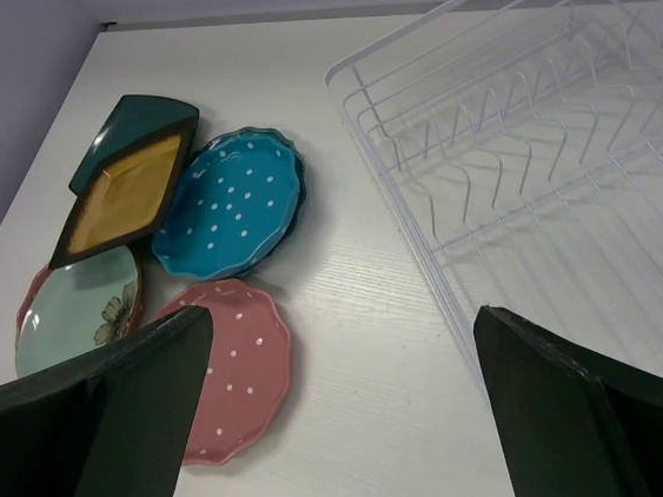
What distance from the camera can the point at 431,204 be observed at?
0.494 m

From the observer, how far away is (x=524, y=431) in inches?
4.24

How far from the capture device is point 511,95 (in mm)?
510

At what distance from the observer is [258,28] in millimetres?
702

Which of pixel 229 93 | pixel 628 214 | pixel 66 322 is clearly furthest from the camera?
pixel 229 93

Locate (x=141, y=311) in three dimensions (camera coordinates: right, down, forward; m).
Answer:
(-0.232, 0.077, 0.571)

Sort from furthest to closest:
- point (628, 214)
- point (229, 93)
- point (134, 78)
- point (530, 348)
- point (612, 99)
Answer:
point (134, 78), point (229, 93), point (612, 99), point (628, 214), point (530, 348)

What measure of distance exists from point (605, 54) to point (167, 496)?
0.570 m

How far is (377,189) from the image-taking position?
52.4 centimetres

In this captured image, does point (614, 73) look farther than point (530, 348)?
Yes

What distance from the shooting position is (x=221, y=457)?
460 mm

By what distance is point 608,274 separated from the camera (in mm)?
407

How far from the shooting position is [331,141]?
57.2 cm

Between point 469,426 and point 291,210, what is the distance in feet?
0.909

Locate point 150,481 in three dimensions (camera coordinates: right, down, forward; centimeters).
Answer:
(-4.1, 5.3, 10.6)

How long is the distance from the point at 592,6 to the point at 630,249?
29.7 centimetres

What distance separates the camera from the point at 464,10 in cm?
58.2

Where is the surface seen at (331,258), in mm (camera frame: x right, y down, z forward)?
(0, 11, 511)

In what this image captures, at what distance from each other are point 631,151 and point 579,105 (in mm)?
73

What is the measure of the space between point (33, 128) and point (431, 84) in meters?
0.668

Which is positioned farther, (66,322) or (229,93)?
(229,93)

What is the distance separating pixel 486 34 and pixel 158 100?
469mm

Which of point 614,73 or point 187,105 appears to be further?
point 187,105
